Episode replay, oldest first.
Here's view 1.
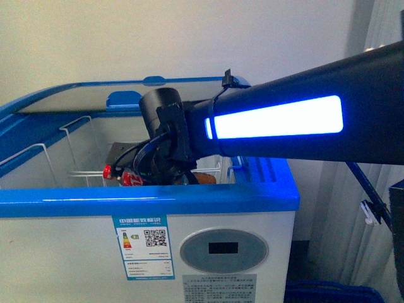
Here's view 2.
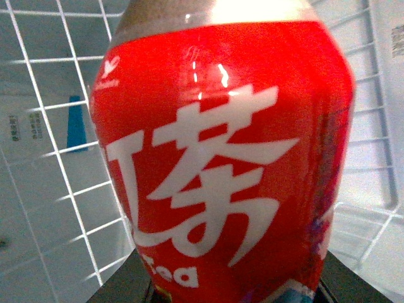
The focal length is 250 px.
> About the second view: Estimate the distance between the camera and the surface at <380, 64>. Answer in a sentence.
The surface at <380, 64> sits 31.5 cm from the camera.
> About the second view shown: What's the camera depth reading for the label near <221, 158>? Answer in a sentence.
The camera is separated from the label near <221, 158> by 5.6 cm.
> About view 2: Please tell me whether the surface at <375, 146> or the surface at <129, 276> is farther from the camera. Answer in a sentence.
As for the surface at <375, 146> and the surface at <129, 276>, the farther away is the surface at <375, 146>.
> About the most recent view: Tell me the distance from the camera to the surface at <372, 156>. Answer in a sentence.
The photo places the surface at <372, 156> at a depth of 34.4 cm.
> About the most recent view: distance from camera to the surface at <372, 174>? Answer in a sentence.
The camera is separated from the surface at <372, 174> by 35.1 cm.
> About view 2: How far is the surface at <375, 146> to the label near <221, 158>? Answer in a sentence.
The straight-line distance between the surface at <375, 146> and the label near <221, 158> is 36.6 cm.
